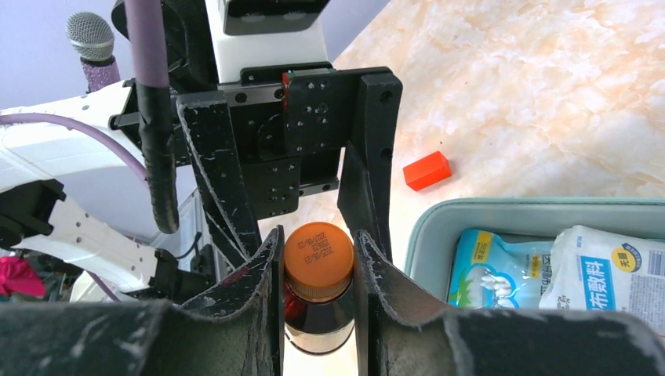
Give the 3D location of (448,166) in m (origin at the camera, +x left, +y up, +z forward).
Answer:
(-0.137, 0.028, 0.403)

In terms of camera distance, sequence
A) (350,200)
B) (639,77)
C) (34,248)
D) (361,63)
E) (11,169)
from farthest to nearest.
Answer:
(361,63), (34,248), (639,77), (11,169), (350,200)

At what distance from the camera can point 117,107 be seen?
0.868 ft

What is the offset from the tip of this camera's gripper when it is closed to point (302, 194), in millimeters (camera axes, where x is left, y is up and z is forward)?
(17, 17, 90)

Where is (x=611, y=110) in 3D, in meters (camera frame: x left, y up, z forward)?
(-0.266, 0.077, 0.320)

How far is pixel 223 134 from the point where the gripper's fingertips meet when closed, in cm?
6.5

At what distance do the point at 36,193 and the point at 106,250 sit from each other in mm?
121

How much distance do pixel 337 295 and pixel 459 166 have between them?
1.055 ft

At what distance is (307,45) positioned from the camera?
0.18 metres

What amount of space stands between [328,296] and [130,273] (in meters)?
0.49

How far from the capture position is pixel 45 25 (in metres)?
0.55

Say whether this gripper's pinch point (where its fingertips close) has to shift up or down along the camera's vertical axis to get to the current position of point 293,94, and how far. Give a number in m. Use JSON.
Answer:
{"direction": "up", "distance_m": 0.069}

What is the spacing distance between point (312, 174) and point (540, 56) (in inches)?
12.96

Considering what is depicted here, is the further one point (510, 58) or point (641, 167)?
point (510, 58)

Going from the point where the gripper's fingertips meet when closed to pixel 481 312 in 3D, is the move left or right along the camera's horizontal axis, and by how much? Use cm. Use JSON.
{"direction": "right", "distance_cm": 1.9}

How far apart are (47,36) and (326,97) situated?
0.64m

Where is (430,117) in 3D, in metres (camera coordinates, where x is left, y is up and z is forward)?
(-0.134, 0.100, 0.462)

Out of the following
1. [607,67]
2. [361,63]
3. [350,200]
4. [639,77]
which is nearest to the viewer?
[350,200]

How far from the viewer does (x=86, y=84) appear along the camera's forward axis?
62.3 centimetres

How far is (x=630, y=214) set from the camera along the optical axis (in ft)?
0.73

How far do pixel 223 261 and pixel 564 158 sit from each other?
598mm

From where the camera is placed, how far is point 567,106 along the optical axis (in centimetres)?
34.8

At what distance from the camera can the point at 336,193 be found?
52.8 cm

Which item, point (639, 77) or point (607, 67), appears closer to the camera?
point (639, 77)

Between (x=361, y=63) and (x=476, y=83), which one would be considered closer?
(x=476, y=83)

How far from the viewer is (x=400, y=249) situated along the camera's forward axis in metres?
0.41

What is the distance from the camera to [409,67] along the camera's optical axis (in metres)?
0.53
